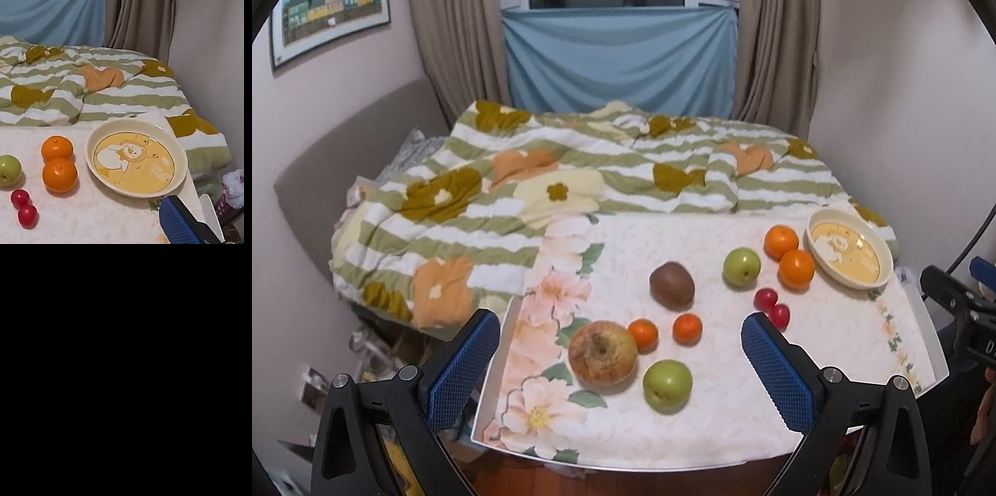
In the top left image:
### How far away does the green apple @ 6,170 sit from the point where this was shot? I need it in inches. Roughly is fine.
around 13 inches

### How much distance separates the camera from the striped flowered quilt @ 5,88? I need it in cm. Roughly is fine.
around 84 centimetres

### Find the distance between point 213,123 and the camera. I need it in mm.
around 1079 millimetres

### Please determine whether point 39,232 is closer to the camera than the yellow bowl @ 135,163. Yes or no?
yes

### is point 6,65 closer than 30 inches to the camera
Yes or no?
no

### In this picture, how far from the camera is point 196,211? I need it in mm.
around 369 millimetres

